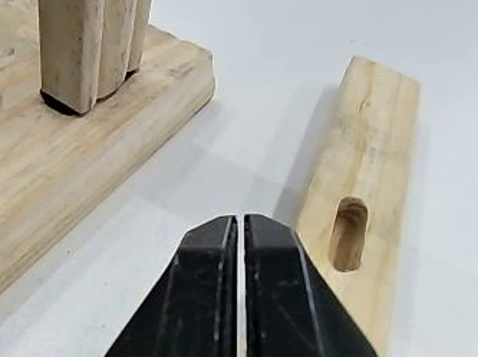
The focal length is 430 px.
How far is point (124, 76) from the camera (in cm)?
16.9
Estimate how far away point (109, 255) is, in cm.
15.6
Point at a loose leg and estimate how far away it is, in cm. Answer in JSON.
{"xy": [371, 141], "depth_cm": 17.6}
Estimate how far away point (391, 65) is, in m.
0.252
